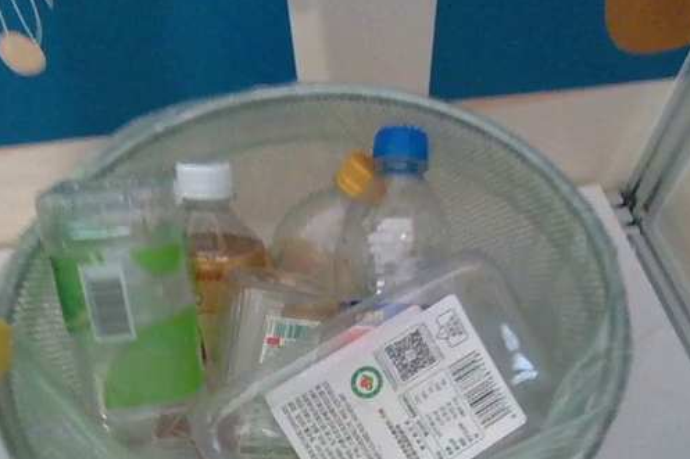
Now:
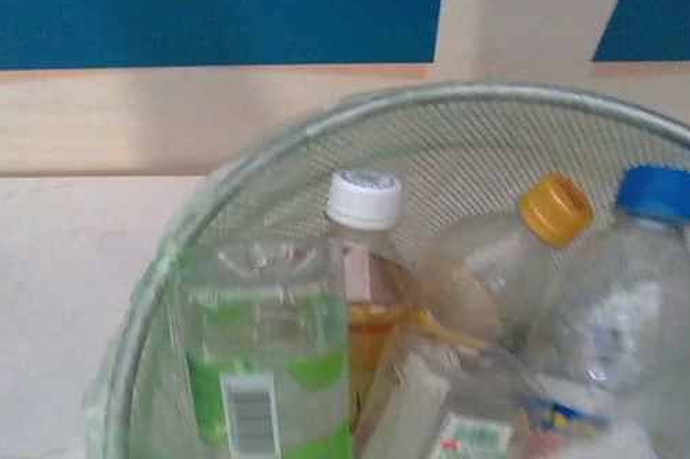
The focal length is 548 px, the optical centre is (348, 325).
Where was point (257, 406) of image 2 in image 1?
[112, 292]
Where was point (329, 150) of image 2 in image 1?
[179, 145]
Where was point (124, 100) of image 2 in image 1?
[47, 178]
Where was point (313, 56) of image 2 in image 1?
hidden
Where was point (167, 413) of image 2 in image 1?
[51, 329]
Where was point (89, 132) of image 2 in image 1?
[18, 210]
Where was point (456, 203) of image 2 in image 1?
[294, 188]
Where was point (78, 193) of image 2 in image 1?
hidden
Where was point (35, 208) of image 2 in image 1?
out of view
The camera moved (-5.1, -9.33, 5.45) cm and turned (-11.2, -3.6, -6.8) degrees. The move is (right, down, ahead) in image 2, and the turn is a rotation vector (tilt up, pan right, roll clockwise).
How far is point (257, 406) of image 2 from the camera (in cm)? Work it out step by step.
Same point in image 1: (112, 292)
Lens distortion: small
Without the rotation = (112, 292) rotated by (11.2, 3.6, 6.8) degrees = (156, 158)
Shift in y = 158 - 406 = -248 px
Pixels from centre = 158 - 325 = -167 px
Depth = (focal length * move down - pixels from centre * move ahead) / shift = (548 * (-9.33) - (-167) * 5.45) / (-248) = (-5112.84 - (-910.15)) / (-248) = -4202.69 / (-248) = 16.9 cm
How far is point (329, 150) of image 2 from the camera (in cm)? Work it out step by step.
Same point in image 1: (179, 145)
Lens distortion: small
Without the rotation = (179, 145) rotated by (11.2, 3.6, 6.8) degrees = (233, 2)
Shift in y = 2 - 150 = -148 px
Pixels from centre = 2 - 325 = -323 px
Depth = (focal length * move down - pixels from centre * move ahead) / shift = (548 * (-9.33) - (-323) * 5.45) / (-148) = (-5112.84 - (-1760.35)) / (-148) = -3352.49 / (-148) = 22.7 cm
